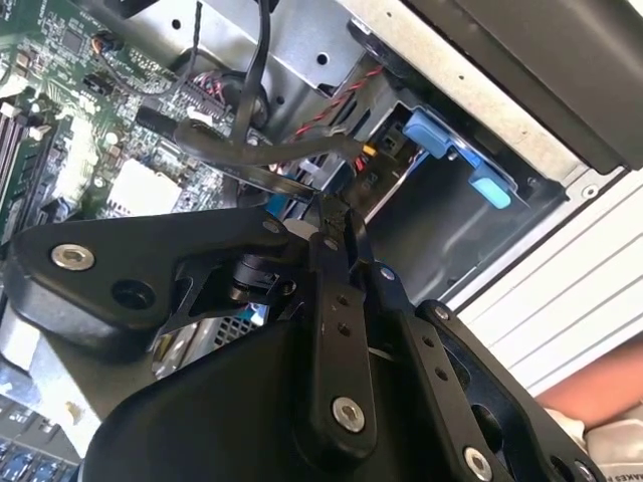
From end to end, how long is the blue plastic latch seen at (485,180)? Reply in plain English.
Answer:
The longest measurement of the blue plastic latch seen at (485,180) is around 1.7 cm.
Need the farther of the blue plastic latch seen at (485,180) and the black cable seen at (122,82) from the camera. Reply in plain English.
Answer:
Between the blue plastic latch seen at (485,180) and the black cable seen at (122,82), the more distant from the lens is the black cable.
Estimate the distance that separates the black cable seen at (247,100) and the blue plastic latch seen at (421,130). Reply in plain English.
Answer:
A straight line from the black cable seen at (247,100) to the blue plastic latch seen at (421,130) would be 7.9 cm long.
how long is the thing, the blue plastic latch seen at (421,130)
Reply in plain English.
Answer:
The estimated length of the blue plastic latch seen at (421,130) is 1.7 cm.
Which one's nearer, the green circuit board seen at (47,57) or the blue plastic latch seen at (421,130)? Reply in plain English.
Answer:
In the comparison between the green circuit board seen at (47,57) and the blue plastic latch seen at (421,130), the closer to the camera is the blue plastic latch.
